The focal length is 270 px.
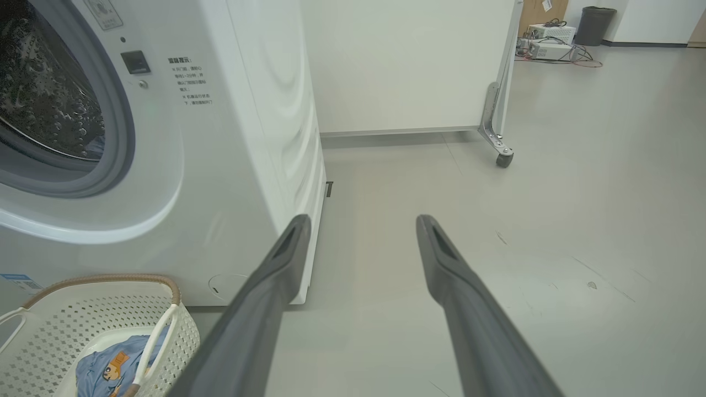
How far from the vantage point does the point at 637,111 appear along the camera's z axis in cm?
117.3

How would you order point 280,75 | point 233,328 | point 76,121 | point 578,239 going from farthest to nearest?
point 578,239, point 76,121, point 280,75, point 233,328

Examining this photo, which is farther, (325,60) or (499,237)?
(325,60)

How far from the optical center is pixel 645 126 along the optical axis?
1066mm

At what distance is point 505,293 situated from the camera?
0.546 meters

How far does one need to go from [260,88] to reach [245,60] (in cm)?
4.5

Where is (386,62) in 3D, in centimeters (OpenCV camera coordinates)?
(11.5, -42.1, 84.5)

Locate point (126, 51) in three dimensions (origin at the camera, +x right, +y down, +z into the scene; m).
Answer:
(-0.222, -0.143, 0.257)

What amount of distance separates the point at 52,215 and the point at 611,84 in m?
2.305

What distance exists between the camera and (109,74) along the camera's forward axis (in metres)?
0.273

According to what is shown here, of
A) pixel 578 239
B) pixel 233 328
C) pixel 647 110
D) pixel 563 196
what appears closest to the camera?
pixel 233 328

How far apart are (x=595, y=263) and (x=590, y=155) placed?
1.770 ft

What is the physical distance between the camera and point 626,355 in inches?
17.06

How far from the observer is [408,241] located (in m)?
0.670

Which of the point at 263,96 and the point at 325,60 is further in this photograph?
the point at 325,60

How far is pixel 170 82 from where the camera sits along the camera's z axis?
0.260 metres

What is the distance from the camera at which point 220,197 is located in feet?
1.148

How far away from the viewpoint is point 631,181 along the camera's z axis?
806mm

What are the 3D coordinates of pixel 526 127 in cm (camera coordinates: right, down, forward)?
(74.4, -29.2, 112.0)

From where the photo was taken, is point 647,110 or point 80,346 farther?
point 647,110

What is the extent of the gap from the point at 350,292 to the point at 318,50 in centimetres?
70.2

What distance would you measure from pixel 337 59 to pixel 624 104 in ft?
4.690

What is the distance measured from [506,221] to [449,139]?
0.463 m
